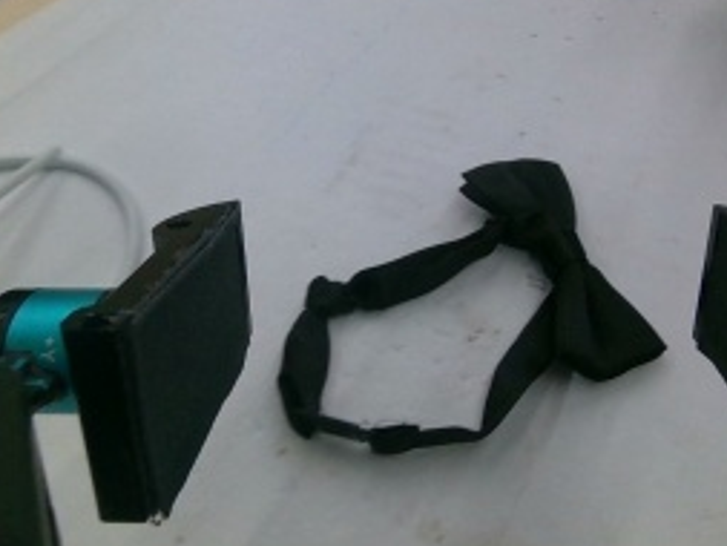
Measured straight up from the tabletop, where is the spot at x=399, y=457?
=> 0.0 centimeters
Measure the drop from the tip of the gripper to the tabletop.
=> 10.8 centimeters
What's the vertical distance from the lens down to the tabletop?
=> 19.9 centimeters
